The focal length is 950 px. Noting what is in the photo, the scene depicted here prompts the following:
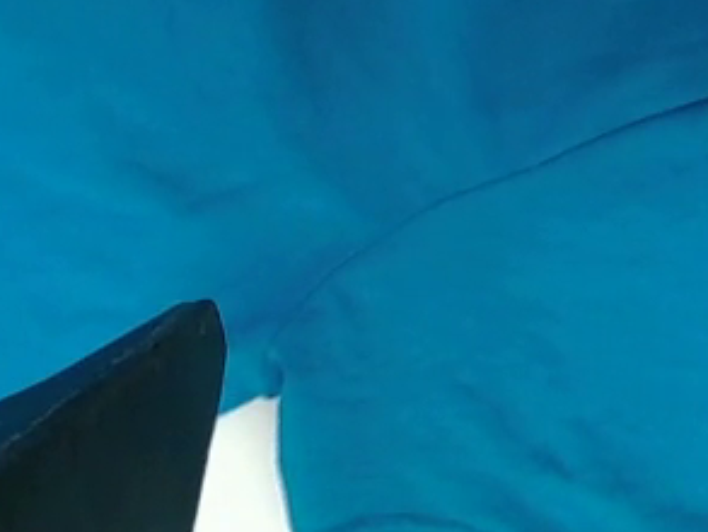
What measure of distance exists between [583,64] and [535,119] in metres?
0.02

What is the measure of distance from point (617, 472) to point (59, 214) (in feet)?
0.50

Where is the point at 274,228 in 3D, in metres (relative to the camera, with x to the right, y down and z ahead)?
(-0.019, -0.008, 0.223)

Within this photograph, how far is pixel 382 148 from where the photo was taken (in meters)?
0.21

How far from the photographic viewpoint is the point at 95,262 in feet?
0.78

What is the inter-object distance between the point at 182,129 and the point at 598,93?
92 mm

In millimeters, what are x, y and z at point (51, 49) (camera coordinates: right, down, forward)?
(-65, -46, 215)

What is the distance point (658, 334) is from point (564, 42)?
0.07 meters

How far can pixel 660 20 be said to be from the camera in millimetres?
179

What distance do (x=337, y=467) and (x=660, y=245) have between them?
10.4cm

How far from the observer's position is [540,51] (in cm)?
18.8

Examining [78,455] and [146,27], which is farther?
[146,27]

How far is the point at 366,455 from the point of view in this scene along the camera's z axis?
0.801 feet

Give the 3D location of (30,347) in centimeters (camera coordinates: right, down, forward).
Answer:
(-8.4, 2.2, 25.5)

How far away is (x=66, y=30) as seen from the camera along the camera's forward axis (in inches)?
8.35

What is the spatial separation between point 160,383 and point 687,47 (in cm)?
12.3

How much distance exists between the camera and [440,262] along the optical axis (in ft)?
0.71

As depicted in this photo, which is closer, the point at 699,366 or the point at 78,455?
the point at 78,455

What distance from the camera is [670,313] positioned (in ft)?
0.69

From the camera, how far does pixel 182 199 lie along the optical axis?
0.734 ft

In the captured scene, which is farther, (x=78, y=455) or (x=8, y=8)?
(x=8, y=8)
